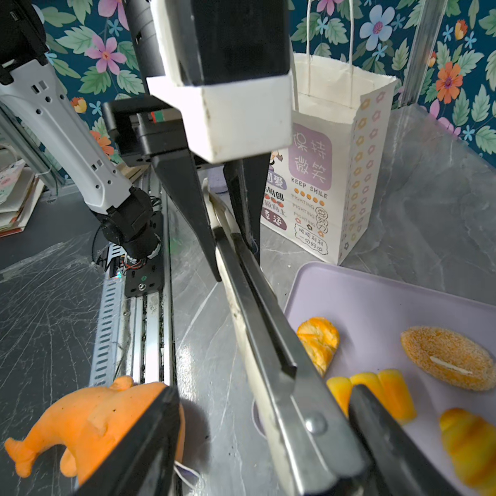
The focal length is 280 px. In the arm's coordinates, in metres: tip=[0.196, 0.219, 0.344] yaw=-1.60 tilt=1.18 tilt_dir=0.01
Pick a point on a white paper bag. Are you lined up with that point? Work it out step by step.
White paper bag: at (331, 150)
Where the gripper would land, going straight down: (259, 397)
Error right in the picture ≈ 0.079 m
Error up in the picture ≈ 0.271 m
Picture right, in the arm's axes = (cos(yaw), sin(yaw)) = (cos(-1.60), sin(-1.60)) = (-0.029, -1.000)
Picture up, in the arm's axes = (-sin(yaw), cos(yaw)) = (1.000, -0.029)
Move = error right × picture right + error up × picture up = 0.079 × (-0.029, -1.000) + 0.271 × (1.000, -0.029) = (0.269, -0.087) m
Goal = tip + move = (0.196, 0.219) + (0.269, -0.087) = (0.465, 0.132) m
Length of the move = √(0.269² + (-0.087)²) = 0.283 m
Lined up (within 0.02 m)? 0.283 ≥ 0.02, so no
